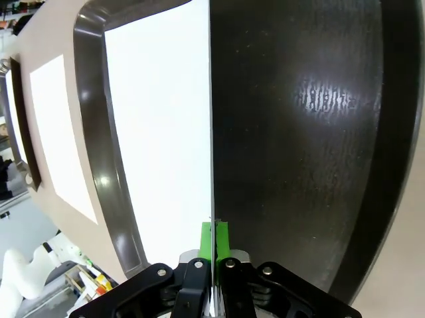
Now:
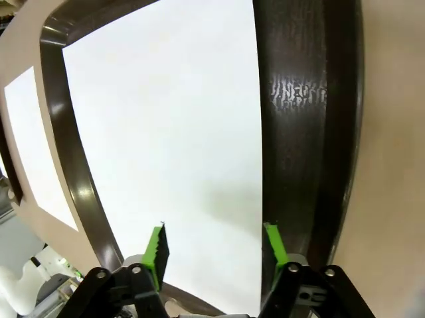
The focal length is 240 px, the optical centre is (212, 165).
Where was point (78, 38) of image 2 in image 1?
[114, 28]
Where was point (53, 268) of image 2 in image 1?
[64, 255]
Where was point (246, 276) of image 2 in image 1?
hidden
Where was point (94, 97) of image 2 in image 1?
[128, 87]
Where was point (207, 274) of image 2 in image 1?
hidden
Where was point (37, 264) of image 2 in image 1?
[49, 250]
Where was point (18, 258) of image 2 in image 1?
[27, 242]
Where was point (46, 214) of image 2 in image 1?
[63, 201]
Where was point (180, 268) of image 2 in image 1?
hidden
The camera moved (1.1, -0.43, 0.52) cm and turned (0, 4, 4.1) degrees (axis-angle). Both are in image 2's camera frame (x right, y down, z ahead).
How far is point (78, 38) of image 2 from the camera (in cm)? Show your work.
Match in image 1: (114, 28)
Lens distortion: too large to triangulate
Depth by eye: about 18.9 cm
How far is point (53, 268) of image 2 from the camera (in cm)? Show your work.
Match in image 1: (64, 255)
Lens distortion: too large to triangulate
Depth by eye: about 75.1 cm
